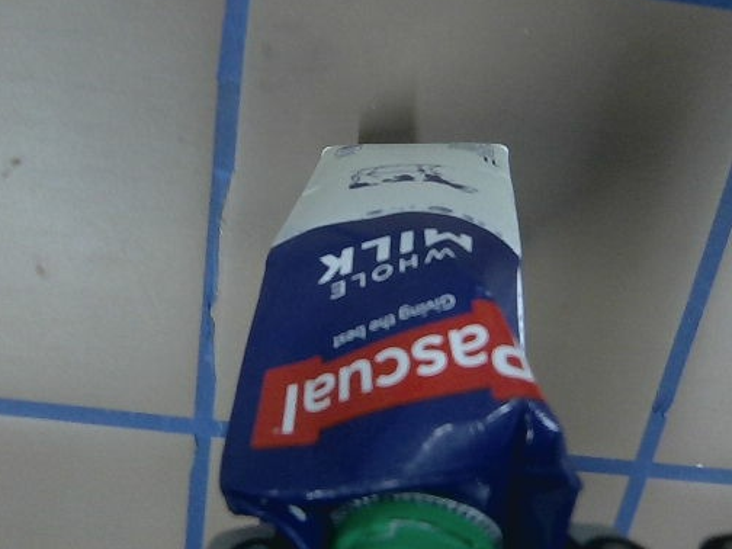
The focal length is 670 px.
Query: Given the point at (265, 388) and the point at (681, 308), return the one farther from the camera. Reply in plain English.
Result: The point at (681, 308), it's more distant.
Query: Calculate the distance from the point at (681, 308) to the point at (480, 365). Reply in plain English.
Result: Best guess: 9.9 inches.
Query: What's the range from the camera to the point at (696, 378)? Reply in plain English.
Result: 14.0 inches or so.
Query: For the log: distance between the point at (55, 131) and the point at (294, 95)? Reply in plain English.
Result: Straight line: 4.2 inches.
Query: Can you tell how far the point at (583, 379) is from the camera? Reply in plain English.
Result: The point at (583, 379) sits about 13.9 inches away.
Query: How far away from the viewer does the point at (480, 365) sit? Reply in plain English.
Result: Maybe 5.1 inches.
Query: Does the point at (55, 131) sit beyond the 5 inches mark from the camera? True or false?
Result: true
Query: please estimate depth for the point at (294, 95)
Reply in plain English.
Result: That's 11.4 inches.
